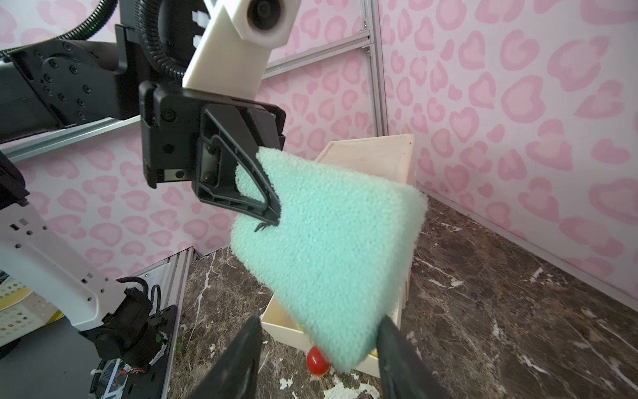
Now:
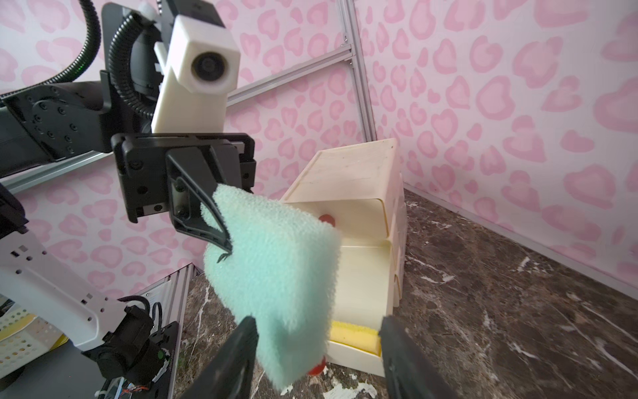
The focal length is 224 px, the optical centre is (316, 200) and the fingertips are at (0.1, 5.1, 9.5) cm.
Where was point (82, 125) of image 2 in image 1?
[96, 86]
